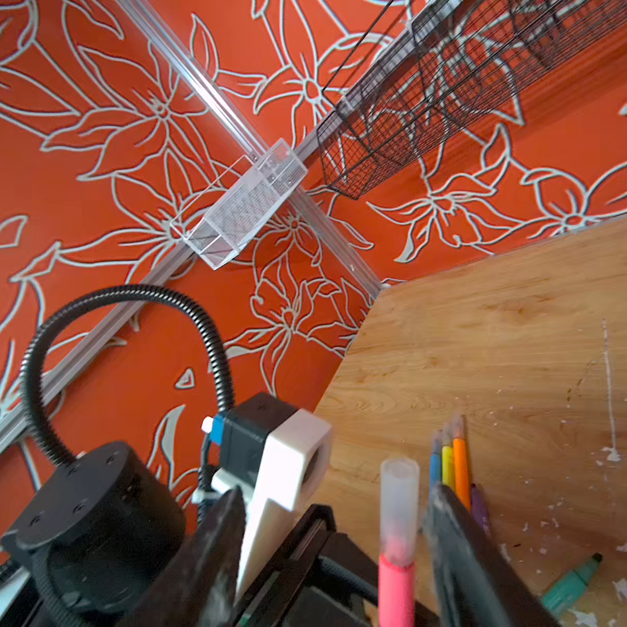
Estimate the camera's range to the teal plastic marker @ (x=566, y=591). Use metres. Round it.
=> ~0.29 m
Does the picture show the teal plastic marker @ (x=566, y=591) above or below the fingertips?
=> below
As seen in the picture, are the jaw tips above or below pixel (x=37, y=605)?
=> above
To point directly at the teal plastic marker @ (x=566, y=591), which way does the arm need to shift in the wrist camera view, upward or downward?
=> down
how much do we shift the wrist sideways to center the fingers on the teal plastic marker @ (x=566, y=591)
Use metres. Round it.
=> right 0.19 m
